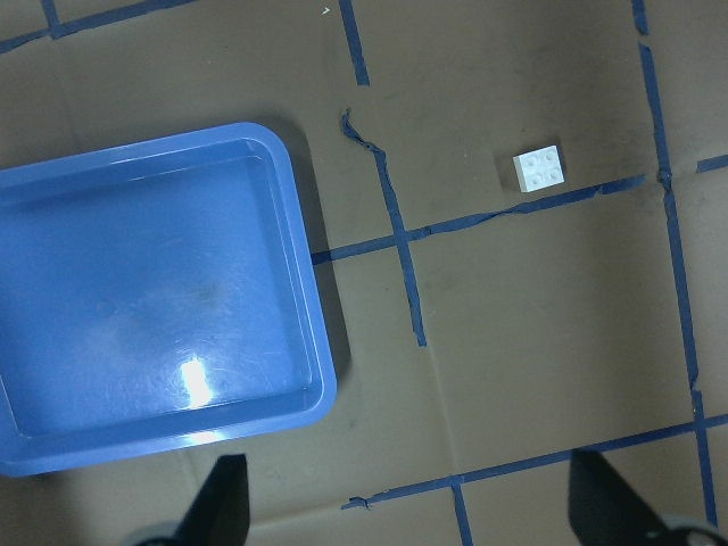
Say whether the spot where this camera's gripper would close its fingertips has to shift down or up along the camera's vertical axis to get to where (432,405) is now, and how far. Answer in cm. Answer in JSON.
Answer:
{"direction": "down", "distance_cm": 6.8}

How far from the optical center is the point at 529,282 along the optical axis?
476 millimetres

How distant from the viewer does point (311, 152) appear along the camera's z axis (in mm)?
457

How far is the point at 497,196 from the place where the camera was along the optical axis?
1.521ft

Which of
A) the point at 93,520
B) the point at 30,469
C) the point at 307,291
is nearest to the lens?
the point at 307,291

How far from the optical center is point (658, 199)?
0.465m

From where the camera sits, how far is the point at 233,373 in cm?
48.9

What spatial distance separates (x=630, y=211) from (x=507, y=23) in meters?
0.195

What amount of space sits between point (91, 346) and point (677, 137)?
1.831ft

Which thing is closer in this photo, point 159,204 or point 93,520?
point 159,204

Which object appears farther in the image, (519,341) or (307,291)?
(519,341)

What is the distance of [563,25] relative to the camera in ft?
1.446

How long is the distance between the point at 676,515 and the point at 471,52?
0.482 metres

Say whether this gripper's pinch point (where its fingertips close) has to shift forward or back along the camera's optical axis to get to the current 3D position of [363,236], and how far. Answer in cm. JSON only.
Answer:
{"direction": "forward", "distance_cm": 30.9}

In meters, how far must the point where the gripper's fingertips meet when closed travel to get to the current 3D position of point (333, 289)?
0.323

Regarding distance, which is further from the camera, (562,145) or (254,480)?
(254,480)

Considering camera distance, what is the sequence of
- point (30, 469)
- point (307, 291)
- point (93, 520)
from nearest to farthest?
point (307, 291) < point (30, 469) < point (93, 520)

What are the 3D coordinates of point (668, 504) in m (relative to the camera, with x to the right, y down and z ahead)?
(0.291, 0.231, 0.512)

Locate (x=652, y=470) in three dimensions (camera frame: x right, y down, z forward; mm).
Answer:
(272, 194, 506)

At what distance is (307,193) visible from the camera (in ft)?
1.518

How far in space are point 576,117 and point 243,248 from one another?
0.312m

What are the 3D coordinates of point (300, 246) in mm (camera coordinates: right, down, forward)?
(-58, -19, 438)

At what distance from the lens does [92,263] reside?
47.3 centimetres

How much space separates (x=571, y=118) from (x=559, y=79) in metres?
0.035

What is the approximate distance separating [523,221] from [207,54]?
12.13 inches

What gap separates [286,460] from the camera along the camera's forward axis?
503mm

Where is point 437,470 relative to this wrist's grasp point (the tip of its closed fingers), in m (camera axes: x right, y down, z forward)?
(0.053, 0.133, 0.345)
